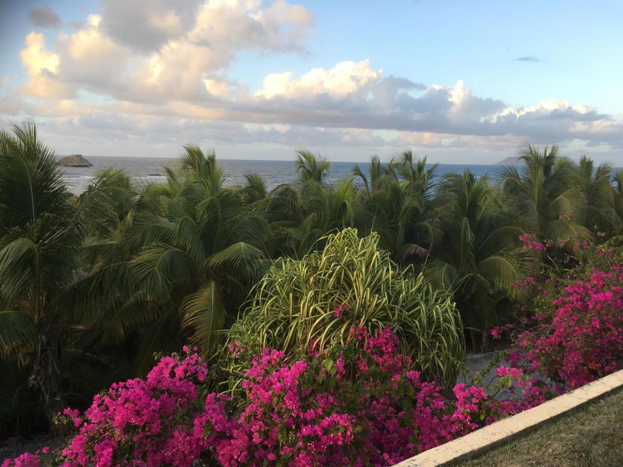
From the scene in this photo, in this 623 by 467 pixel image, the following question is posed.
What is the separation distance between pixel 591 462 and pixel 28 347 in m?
7.29

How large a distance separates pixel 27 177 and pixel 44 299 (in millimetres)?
1826

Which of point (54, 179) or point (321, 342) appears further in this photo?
point (54, 179)

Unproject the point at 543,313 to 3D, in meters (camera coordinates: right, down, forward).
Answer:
(3.11, 1.07, 6.55)

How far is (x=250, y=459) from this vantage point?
129 inches

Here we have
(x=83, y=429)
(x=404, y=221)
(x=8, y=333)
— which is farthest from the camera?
(x=404, y=221)

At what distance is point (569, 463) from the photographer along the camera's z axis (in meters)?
2.81

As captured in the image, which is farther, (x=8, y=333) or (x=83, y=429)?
(x=8, y=333)

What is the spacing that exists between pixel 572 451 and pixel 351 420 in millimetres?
1334

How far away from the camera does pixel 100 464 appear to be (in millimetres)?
3090

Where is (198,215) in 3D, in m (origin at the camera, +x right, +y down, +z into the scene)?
(-1.97, -0.31, 8.49)

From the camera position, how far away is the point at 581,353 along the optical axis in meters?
4.98

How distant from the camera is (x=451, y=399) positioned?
439 cm

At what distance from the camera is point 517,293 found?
10164 millimetres

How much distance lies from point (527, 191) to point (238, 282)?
1012 centimetres

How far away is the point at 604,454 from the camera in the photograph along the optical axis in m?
2.92

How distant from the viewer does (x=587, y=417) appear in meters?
3.39

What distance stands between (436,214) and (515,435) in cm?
949

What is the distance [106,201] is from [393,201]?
6579 mm

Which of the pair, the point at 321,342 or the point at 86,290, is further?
the point at 86,290

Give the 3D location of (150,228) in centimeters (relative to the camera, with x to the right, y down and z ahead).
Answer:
(-269, -8, 819)

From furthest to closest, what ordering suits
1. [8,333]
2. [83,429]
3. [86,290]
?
1. [86,290]
2. [8,333]
3. [83,429]

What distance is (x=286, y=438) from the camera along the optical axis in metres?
3.18
